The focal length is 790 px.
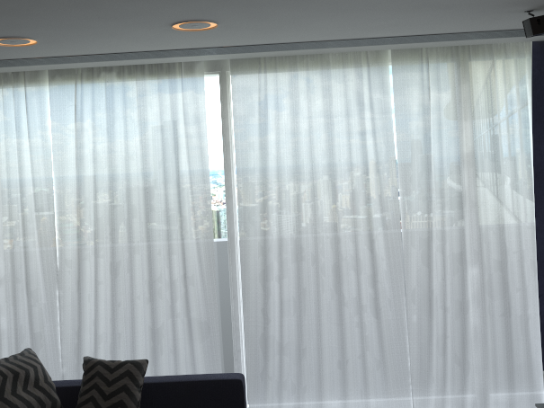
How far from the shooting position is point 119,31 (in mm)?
4268

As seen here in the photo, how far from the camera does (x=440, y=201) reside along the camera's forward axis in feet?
18.0

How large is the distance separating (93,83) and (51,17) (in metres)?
1.70

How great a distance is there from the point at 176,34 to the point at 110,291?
2014 mm

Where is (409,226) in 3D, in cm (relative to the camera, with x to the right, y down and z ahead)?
(94, 15, 548)

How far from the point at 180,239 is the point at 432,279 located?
1.75 meters

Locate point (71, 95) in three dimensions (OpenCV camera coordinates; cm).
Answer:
(-142, -77, 555)

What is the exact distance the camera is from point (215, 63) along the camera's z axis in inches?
220

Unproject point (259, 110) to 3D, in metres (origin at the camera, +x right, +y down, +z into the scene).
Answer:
(-0.09, -0.64, 5.43)

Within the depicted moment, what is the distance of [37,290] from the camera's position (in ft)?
18.3

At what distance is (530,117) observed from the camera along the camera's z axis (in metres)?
5.49

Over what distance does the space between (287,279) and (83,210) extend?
1.50 metres

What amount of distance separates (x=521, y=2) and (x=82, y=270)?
3.33m

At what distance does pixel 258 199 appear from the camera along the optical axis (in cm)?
552

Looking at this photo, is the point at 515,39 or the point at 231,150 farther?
the point at 231,150

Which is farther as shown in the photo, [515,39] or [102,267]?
[102,267]

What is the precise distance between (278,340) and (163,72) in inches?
79.7

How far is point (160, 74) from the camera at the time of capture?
18.1ft

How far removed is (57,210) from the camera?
18.2ft

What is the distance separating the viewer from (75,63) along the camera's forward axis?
522 cm
